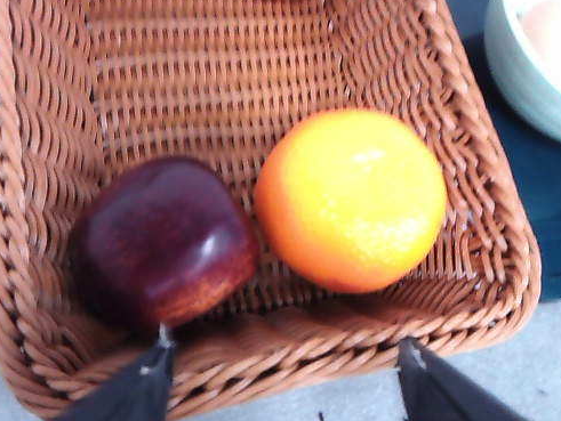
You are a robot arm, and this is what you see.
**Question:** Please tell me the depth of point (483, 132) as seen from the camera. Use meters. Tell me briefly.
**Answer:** In this image, the depth of point (483, 132) is roughly 0.221 metres.

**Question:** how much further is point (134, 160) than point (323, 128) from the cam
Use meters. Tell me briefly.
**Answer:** From the viewpoint, point (134, 160) is farther than point (323, 128) by approximately 0.037 metres.

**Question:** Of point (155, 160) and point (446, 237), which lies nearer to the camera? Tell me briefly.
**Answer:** In the comparison between point (155, 160) and point (446, 237), the closer to the camera is point (155, 160).

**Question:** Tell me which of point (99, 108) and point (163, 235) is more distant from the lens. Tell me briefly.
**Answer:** Checking point (99, 108) against point (163, 235), the farther from the camera turns out to be point (99, 108).

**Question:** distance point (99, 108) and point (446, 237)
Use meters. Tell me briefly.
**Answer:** The 3D distance between point (99, 108) and point (446, 237) comes to 0.169 metres.

